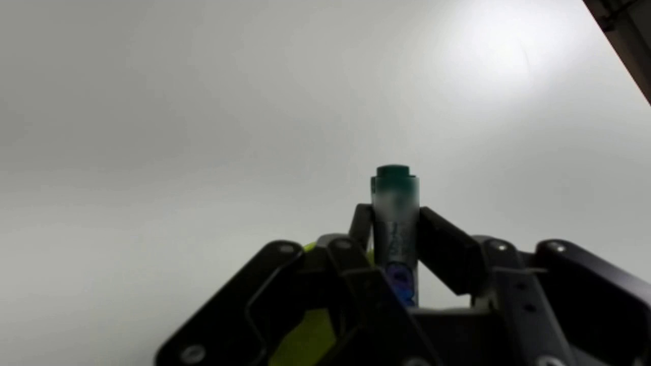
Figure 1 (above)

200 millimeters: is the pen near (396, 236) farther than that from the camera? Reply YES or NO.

NO

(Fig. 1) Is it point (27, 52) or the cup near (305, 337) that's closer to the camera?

cup near (305, 337)

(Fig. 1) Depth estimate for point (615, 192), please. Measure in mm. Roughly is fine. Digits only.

485

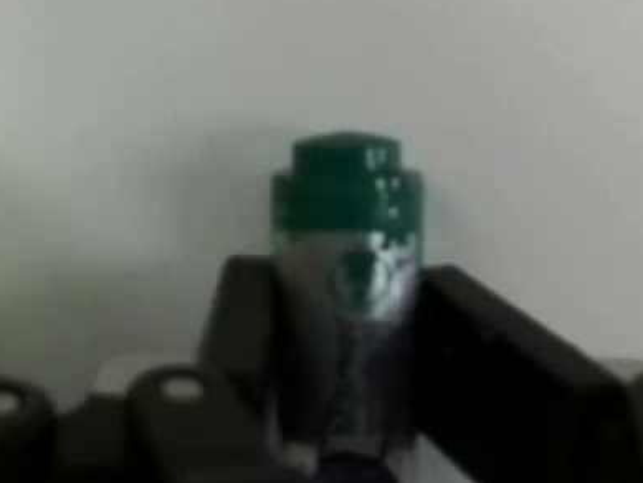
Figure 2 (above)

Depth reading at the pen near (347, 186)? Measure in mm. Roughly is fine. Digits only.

153

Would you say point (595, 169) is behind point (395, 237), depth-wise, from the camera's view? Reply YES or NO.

YES

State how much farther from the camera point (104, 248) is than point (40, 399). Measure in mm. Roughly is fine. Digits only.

51

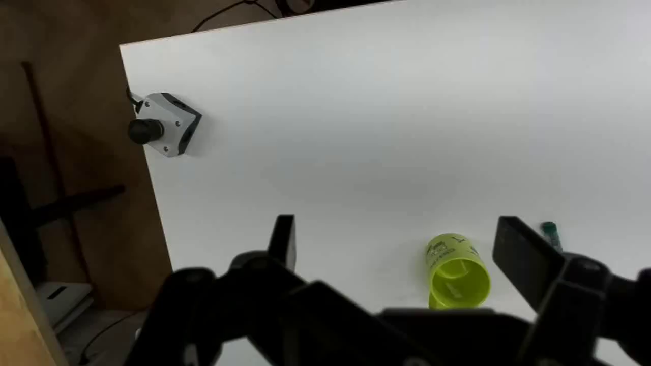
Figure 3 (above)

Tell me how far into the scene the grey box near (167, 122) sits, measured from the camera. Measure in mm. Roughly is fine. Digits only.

591

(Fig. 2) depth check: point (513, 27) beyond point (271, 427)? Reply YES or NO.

YES

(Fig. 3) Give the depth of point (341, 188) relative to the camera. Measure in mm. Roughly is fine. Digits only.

633

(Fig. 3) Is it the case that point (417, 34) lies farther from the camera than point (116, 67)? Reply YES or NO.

NO

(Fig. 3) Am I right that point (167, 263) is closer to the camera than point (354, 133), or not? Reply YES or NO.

NO

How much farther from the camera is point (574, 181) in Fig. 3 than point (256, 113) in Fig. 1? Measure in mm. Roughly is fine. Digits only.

265

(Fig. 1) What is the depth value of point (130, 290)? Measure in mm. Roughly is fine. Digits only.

229

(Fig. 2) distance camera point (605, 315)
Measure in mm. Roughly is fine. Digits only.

183

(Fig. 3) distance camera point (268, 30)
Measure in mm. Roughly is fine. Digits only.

583

